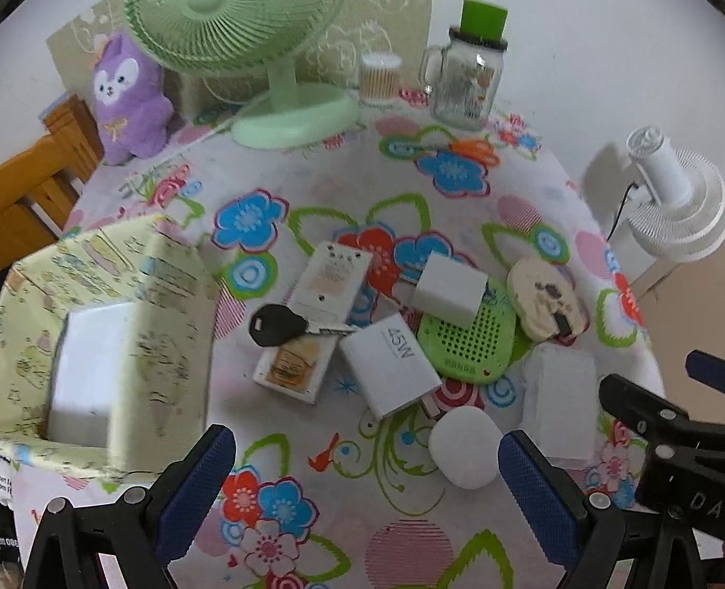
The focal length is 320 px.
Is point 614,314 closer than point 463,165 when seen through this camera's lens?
Yes

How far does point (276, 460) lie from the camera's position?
18.7cm

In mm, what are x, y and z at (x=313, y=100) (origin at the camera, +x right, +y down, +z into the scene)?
(-66, -267, 378)

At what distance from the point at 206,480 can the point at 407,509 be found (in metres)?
0.14

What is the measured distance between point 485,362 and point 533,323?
5.2 centimetres

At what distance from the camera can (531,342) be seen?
0.23m

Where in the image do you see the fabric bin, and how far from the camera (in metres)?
(100, 338), 0.220 metres

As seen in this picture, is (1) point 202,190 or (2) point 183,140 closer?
(1) point 202,190

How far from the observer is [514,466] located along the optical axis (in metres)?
0.09

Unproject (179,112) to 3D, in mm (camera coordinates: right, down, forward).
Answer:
(-309, -324, 422)

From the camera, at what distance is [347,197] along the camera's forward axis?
1.003ft

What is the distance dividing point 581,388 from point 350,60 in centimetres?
51.7

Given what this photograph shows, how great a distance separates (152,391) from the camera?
0.14 metres

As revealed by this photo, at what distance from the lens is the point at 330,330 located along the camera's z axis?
21.1 cm

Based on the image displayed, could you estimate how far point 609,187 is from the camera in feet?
2.10

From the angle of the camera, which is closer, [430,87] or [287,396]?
[287,396]

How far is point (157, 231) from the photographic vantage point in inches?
6.28

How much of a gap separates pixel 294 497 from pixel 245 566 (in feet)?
0.22

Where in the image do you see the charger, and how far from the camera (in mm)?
[389,363], 197 mm
